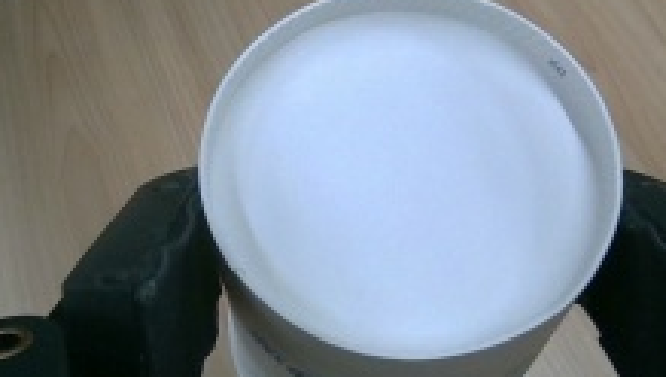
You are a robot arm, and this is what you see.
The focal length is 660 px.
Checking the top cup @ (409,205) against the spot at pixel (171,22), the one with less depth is the top cup @ (409,205).
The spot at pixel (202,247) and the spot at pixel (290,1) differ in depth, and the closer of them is the spot at pixel (202,247).
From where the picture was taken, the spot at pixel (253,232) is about 8 centimetres away.
